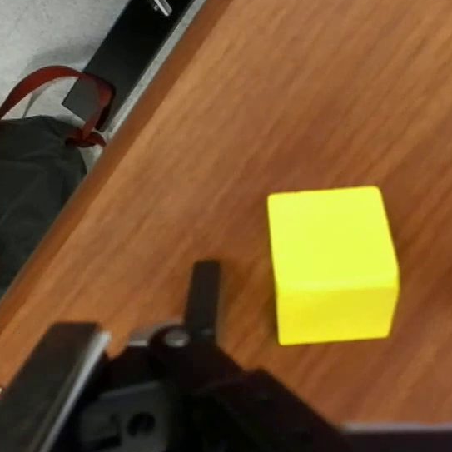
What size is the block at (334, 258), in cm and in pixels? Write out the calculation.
True span ≈ 4.0 cm
Opposite edges: (329, 190), (341, 341)
Span in the image = sqrt((341 - 329)^2 + (341 - 190)^2) = 151 px
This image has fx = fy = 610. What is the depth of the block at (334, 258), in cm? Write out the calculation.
Depth = focal length * true span / span in the image = 610 * 4.0 / 151 = 16.2 cm
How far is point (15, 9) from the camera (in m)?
0.78
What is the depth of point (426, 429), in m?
0.10
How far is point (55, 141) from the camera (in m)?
0.73
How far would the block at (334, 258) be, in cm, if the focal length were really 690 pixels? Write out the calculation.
Depth = focal length * true span / span in the image = 690 * 4.0 / 151 = 18.3 cm
